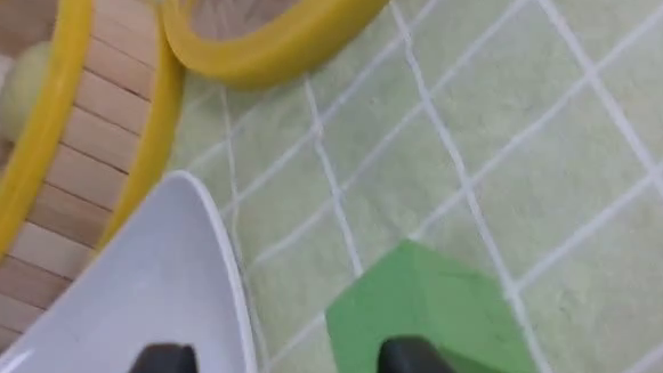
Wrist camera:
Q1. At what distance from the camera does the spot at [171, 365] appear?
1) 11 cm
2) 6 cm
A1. 1)

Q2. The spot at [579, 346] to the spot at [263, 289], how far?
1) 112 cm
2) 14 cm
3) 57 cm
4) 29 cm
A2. 2)

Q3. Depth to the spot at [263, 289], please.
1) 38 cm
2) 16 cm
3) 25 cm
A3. 1)

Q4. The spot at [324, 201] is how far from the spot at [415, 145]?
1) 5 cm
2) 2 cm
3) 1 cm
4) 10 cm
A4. 1)

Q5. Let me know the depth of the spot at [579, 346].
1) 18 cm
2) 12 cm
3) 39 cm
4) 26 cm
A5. 4)

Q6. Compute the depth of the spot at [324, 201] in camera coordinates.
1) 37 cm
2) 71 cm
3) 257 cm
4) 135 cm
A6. 1)

